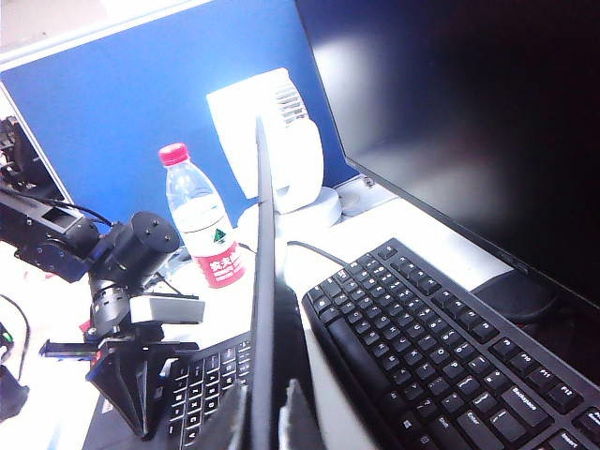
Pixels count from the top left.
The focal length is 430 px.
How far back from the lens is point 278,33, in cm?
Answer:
It's about 72.6 centimetres away.
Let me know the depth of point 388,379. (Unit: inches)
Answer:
It's roughly 14.2 inches from the lens.
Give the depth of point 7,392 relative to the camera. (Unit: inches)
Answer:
I'd say 21.1 inches.
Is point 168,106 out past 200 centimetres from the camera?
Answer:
No
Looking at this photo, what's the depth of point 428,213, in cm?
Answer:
Close to 35.6 centimetres.
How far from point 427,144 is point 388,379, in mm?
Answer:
Straight line: 197 millimetres.
